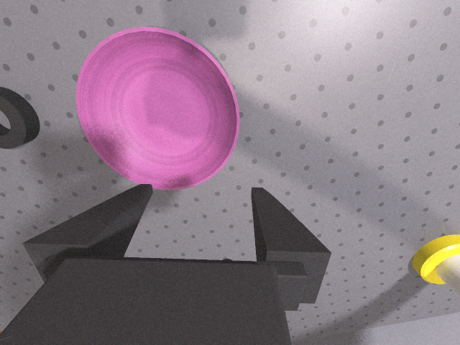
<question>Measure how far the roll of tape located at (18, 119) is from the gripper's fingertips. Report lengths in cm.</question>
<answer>23 centimetres.</answer>
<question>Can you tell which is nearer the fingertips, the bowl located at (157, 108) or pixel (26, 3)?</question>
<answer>The bowl located at (157, 108).</answer>
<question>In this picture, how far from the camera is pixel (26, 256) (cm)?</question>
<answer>34 centimetres.</answer>
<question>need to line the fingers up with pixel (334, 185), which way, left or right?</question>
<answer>Right.</answer>
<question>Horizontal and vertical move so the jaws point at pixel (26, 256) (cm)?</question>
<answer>Left: 30 centimetres, down: 20 centimetres.</answer>
